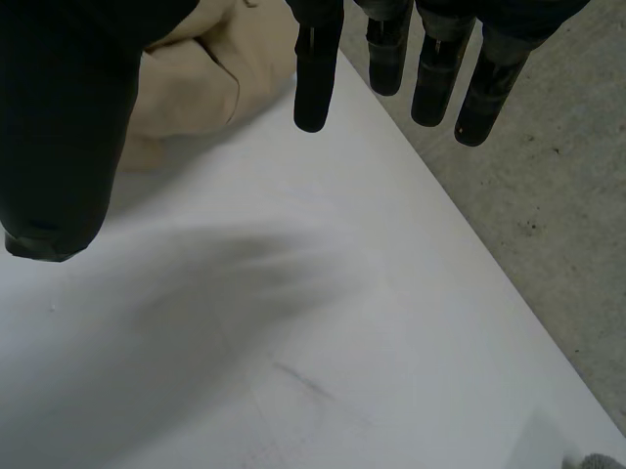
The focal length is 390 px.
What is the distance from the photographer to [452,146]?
0.664 meters

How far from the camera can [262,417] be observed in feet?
0.662

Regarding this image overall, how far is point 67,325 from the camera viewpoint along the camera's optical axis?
0.168 meters

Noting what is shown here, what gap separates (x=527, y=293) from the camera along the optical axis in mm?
608

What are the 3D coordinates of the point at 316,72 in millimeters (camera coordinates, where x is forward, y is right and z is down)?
(135, 2, -56)

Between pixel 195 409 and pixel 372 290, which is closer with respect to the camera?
pixel 195 409

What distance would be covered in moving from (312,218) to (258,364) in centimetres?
15.4

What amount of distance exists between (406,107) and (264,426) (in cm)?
63.8

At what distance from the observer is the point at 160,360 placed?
186 mm

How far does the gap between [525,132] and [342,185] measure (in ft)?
1.179

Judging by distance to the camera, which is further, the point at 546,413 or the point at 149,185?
the point at 546,413

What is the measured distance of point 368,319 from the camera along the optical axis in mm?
309

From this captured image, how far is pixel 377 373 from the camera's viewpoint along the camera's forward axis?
0.278 meters

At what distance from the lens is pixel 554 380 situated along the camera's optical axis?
491 mm

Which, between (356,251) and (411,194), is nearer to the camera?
(356,251)

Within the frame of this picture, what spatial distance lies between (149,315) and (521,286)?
0.594m

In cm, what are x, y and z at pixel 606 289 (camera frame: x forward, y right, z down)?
(54.4, 42.4, 8.3)

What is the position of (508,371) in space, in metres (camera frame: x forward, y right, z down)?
(0.415, 0.215, 0.153)

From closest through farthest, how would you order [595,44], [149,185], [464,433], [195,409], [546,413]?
[195,409] < [149,185] < [464,433] < [546,413] < [595,44]

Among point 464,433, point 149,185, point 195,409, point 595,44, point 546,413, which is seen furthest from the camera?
point 595,44

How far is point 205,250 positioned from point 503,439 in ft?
0.988

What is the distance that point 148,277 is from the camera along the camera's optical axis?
0.207m

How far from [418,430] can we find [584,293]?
0.441m
